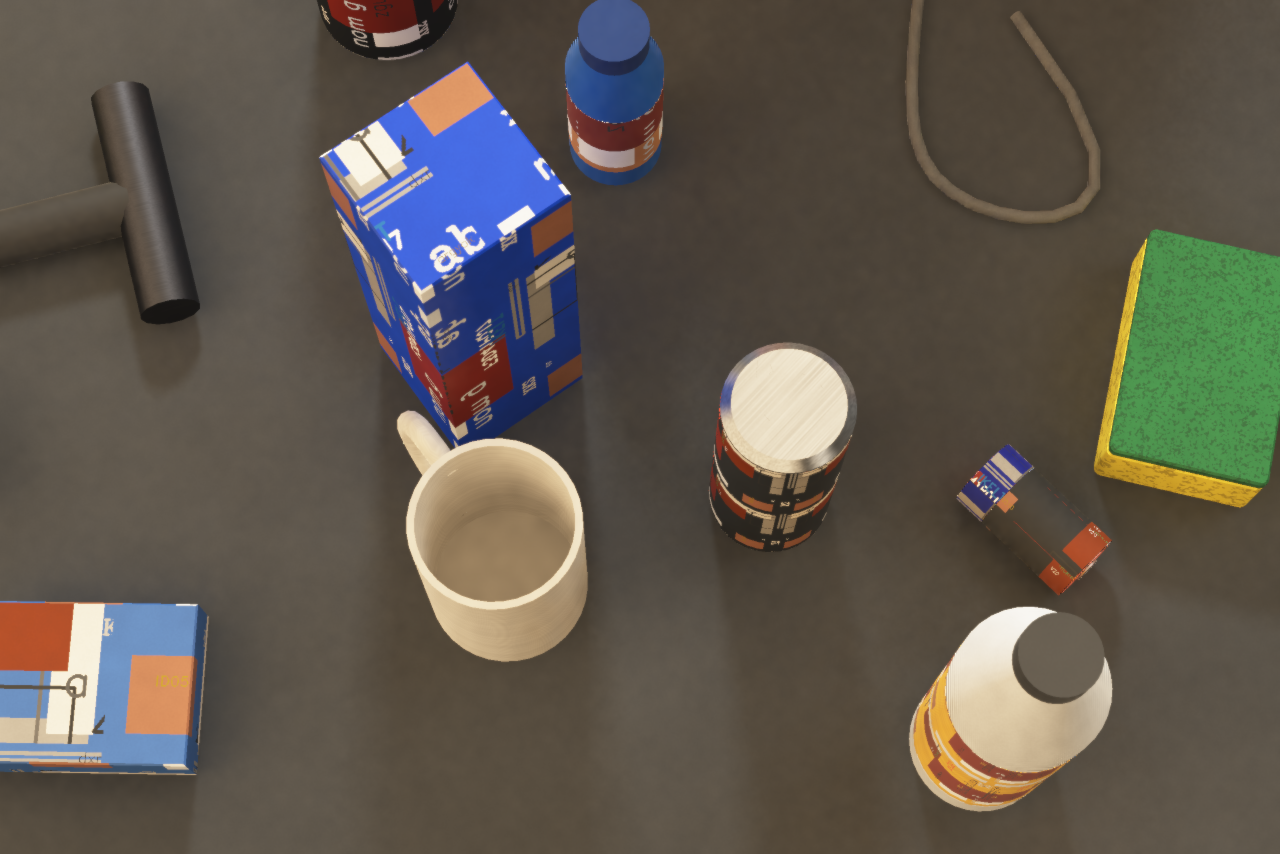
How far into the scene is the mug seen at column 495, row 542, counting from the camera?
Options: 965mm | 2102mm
965mm
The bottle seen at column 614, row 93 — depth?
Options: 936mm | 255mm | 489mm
936mm
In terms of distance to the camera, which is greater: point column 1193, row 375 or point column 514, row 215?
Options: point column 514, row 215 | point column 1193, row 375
point column 1193, row 375
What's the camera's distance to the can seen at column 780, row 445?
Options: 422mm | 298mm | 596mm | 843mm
843mm
